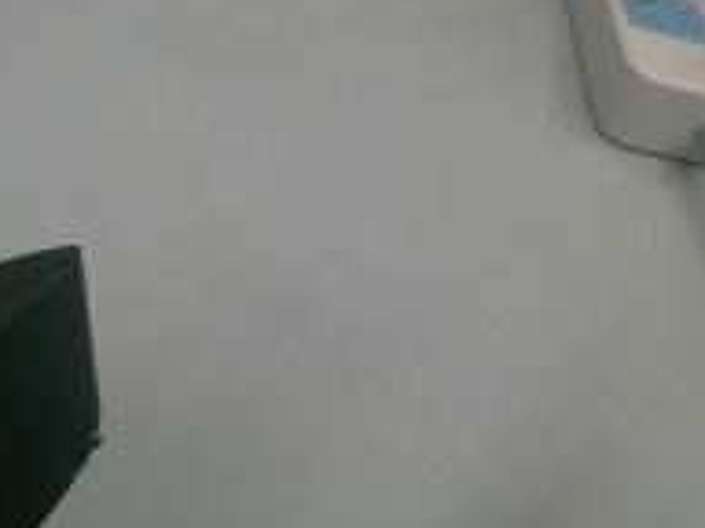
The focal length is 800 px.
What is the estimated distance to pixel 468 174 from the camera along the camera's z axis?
245 millimetres

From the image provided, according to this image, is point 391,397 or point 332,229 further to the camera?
point 332,229

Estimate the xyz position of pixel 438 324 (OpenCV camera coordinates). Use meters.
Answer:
(0.022, 0.015, 0.202)

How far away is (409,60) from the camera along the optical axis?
0.934 feet

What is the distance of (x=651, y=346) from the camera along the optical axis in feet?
0.69

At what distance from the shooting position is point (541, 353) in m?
0.20

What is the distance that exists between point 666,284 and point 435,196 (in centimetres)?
7.2

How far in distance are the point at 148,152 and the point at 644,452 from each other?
0.15 m

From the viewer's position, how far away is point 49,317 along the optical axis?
8.3 cm

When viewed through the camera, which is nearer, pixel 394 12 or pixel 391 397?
pixel 391 397

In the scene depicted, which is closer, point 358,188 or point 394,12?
point 358,188

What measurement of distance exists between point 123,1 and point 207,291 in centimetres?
13.3

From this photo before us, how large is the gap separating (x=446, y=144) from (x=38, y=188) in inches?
4.75

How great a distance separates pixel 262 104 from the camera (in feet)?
0.82

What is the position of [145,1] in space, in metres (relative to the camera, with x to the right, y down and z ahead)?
(-0.072, -0.092, 0.278)

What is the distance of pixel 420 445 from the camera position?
177 millimetres

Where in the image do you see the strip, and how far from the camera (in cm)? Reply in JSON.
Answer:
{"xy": [677, 31], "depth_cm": 27.9}

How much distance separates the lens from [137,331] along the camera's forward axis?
18.5 centimetres
